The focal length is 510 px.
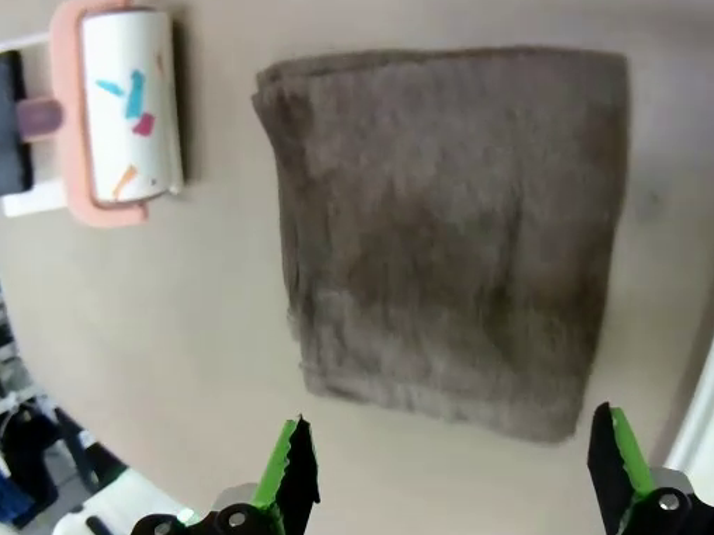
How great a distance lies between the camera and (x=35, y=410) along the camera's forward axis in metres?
1.977

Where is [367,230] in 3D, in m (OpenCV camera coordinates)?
(0.005, -0.016, 0.228)

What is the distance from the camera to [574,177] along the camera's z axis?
17.2 cm

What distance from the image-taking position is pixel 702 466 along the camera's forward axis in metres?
0.179

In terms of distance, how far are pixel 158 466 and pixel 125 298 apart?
19.8 cm

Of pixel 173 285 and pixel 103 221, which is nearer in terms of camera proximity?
pixel 103 221

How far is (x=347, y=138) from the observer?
0.711 feet

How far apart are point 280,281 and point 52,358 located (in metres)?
0.439

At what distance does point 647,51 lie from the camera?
0.150 m

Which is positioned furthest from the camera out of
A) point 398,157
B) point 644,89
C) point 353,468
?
point 353,468

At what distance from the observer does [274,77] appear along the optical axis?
226 millimetres

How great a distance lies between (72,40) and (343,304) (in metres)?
0.195

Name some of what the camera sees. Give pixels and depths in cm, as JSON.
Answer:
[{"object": "cloth", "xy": [449, 226], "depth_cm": 20.5}]

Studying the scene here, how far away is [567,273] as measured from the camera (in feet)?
0.601

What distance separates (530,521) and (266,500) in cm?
20.0

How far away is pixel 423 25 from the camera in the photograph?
193 mm

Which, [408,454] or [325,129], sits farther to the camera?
[408,454]

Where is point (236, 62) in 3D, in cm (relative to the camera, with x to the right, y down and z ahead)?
(-6.3, -10.8, 25.0)
